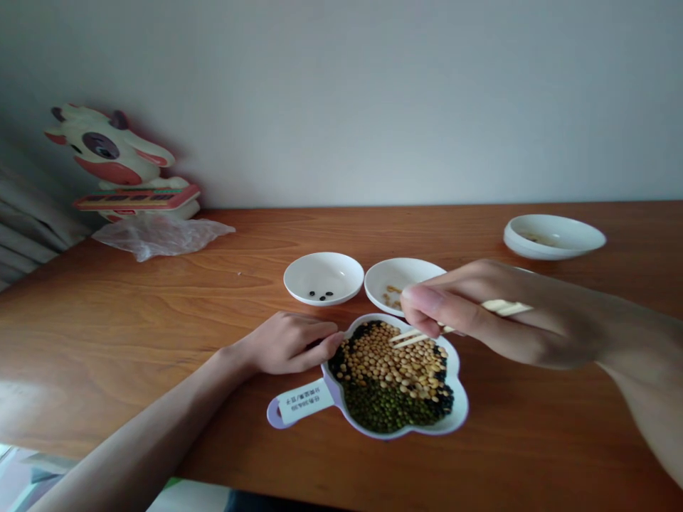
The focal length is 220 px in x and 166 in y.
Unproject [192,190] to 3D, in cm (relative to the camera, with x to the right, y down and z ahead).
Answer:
(-35.0, -20.5, 48.5)

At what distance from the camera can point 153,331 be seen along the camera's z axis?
11.95 inches

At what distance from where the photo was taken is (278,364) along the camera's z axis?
0.229m

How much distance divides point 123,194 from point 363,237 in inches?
23.03

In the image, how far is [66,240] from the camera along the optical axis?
471 millimetres

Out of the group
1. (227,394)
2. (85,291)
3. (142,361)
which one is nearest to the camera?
(227,394)

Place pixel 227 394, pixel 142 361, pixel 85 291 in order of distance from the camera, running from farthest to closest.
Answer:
pixel 85 291
pixel 142 361
pixel 227 394

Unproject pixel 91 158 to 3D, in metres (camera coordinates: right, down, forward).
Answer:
(-0.513, -0.267, 0.404)

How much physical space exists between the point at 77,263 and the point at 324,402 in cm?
65.4

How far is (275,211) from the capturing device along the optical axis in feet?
1.951

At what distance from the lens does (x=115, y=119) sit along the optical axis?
36.3 cm

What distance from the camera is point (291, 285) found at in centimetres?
34.2

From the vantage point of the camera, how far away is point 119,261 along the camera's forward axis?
44.2cm

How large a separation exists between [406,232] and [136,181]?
62.3 centimetres

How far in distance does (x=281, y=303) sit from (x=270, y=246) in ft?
0.604

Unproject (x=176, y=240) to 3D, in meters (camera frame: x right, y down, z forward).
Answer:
(-0.364, -0.046, 0.451)

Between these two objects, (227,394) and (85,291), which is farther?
(85,291)

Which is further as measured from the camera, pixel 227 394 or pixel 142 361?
pixel 142 361

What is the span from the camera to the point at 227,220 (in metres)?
0.564

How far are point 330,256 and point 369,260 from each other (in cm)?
10.2

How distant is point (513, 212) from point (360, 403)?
0.550 metres

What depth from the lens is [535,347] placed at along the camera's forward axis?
113 mm
